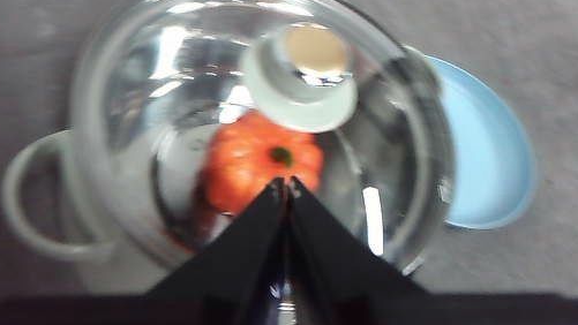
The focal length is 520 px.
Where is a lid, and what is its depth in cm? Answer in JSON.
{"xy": [214, 46], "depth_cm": 40.4}
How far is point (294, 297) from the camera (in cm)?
11.2
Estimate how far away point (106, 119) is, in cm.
30.5
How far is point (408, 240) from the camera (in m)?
0.309
